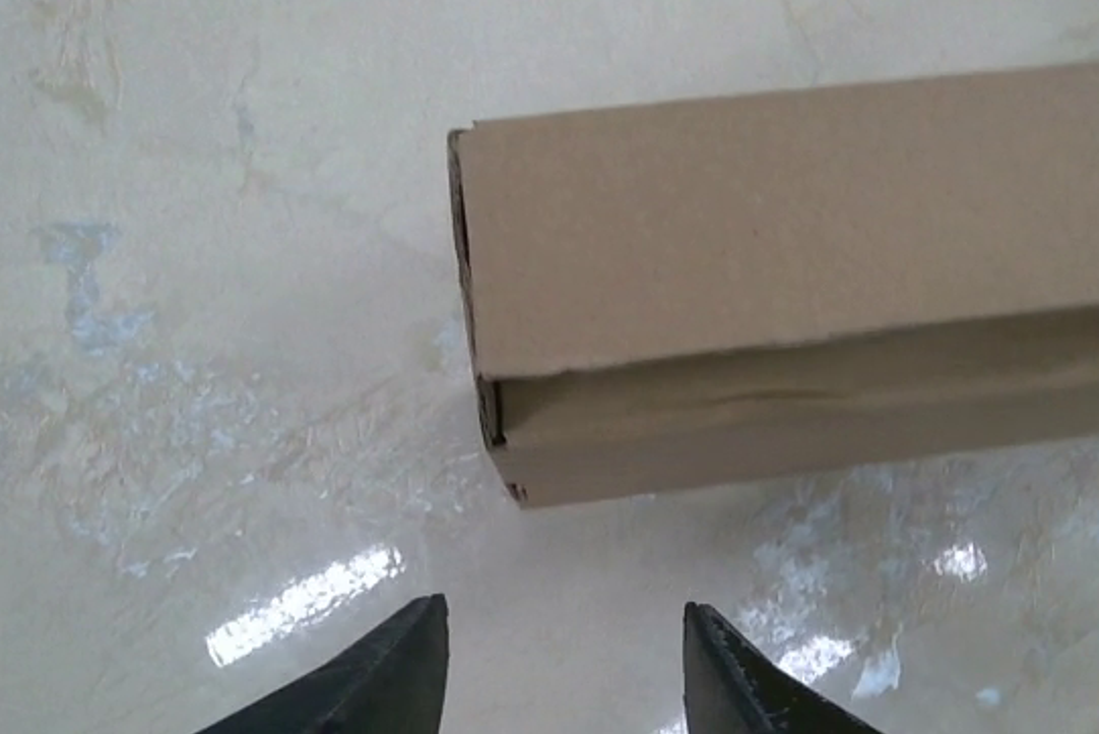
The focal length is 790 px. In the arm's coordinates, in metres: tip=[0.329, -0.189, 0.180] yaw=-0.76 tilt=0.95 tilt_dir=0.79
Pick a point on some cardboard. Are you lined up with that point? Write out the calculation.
Cardboard: pixel (785, 283)
Spot straight below the gripper: (563, 593)
Offset right in the picture ≈ 0.037 m
Offset up in the picture ≈ 0.057 m
Picture right, in the arm's axes = (cos(yaw), sin(yaw)) = (cos(-0.76), sin(-0.76)) = (0.725, -0.689)
Picture up, in the arm's axes = (-sin(yaw), cos(yaw)) = (0.689, 0.725)
Move = offset right × picture right + offset up × picture up = 0.037 × (0.725, -0.689) + 0.057 × (0.689, 0.725) = (0.066, 0.016) m
Target = tip + move = (0.329, -0.189) + (0.066, 0.016) = (0.395, -0.173) m
Distance to move = √(0.066² + 0.016²) = 0.068 m
Lined up (within 0.02 m)? 0.068 ≥ 0.02, so no
